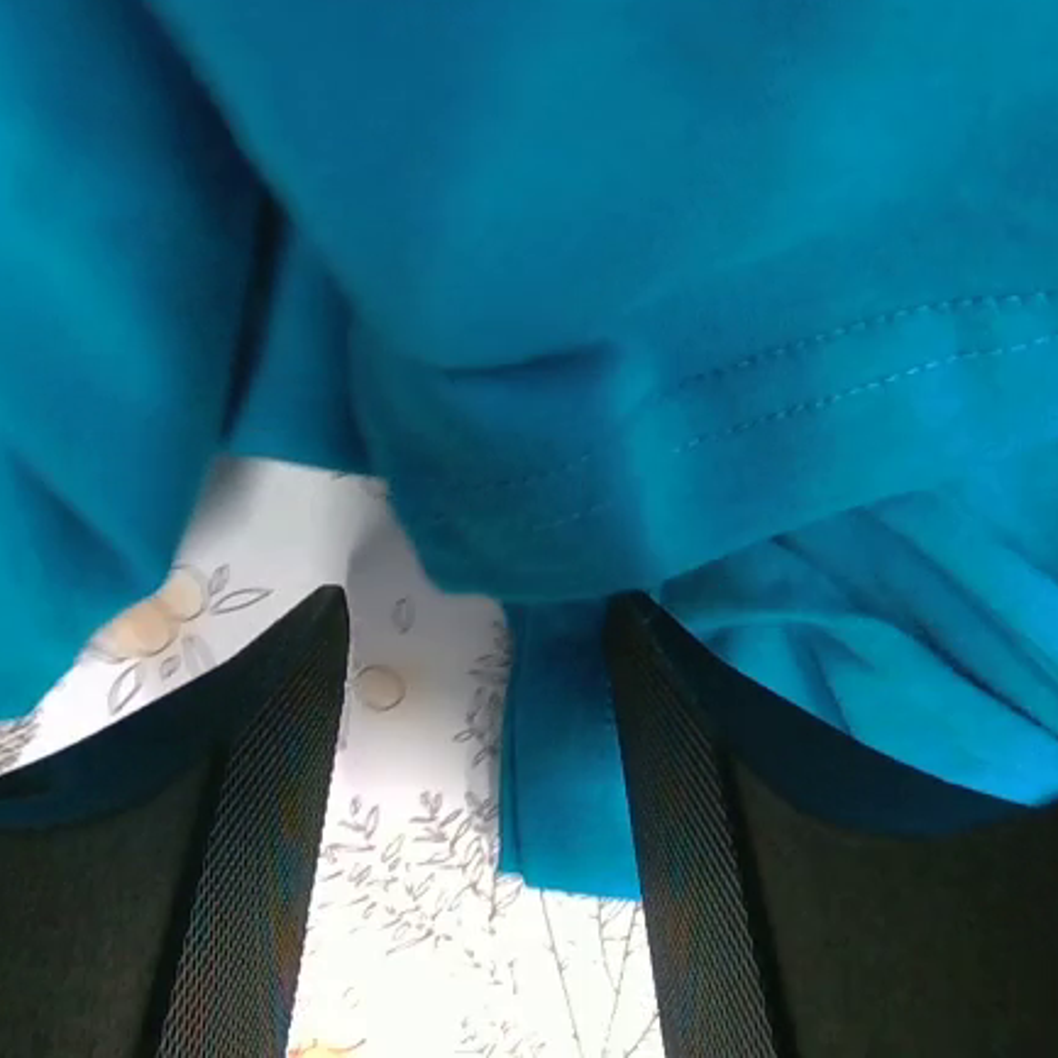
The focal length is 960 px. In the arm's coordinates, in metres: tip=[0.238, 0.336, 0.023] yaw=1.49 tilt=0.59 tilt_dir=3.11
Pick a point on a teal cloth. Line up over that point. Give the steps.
Teal cloth: pixel (768, 257)
Where the gripper would land: (477, 591)
Error right in the picture ≈ 0.032 m
Error up in the picture ≈ 0.055 m
Picture right, in the arm's axes = (cos(yaw), sin(yaw)) = (cos(1.49), sin(1.49)) = (0.081, 0.997)
Picture up, in the arm's axes = (-sin(yaw), cos(yaw)) = (-0.997, 0.081)
Move = error right × picture right + error up × picture up = 0.032 × (0.081, 0.997) + 0.055 × (-0.997, 0.081) = (-0.052, 0.036) m
Target = tip + move = (0.238, 0.336) + (-0.052, 0.036) = (0.186, 0.372) m
Length of the move = √((-0.052)² + 0.036²) = 0.063 m
Lined up already (within 0.02 m)? 0.063 ≥ 0.02, so no
